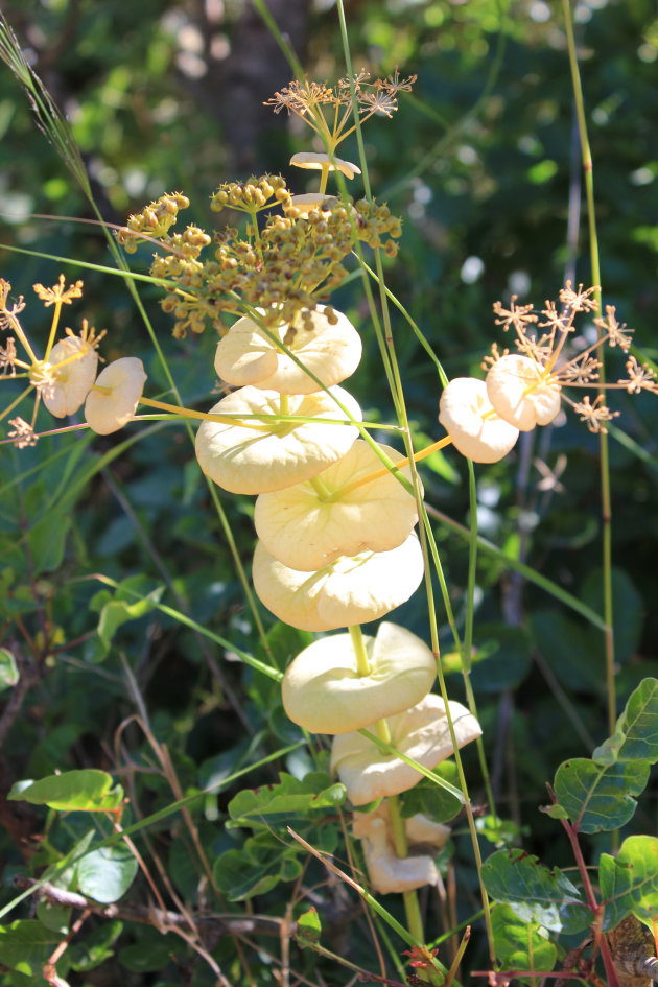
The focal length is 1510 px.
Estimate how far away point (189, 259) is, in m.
0.51
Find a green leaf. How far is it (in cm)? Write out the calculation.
Location: (288, 797)
Endpoints: (229, 806), (344, 788)
Span in pixels = sqrt((344 - 229)**2 + (806 - 788)**2) = 116 px
Physical span ~ 4.4 cm
Distance = focal length * physical span / span in pixels = 1510 * 4.4 / 116 = 57.3 cm
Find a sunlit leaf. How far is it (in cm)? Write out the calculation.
Location: (72, 792)
Endpoints: (9, 792), (122, 792)
Span in pixels = 122 - 9 = 113 px
Physical span ~ 4.5 cm
Distance = focal length * physical span / span in pixels = 1510 * 4.5 / 113 = 60.1 cm
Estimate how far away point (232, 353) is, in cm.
53.8
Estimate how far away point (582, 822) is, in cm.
54.0
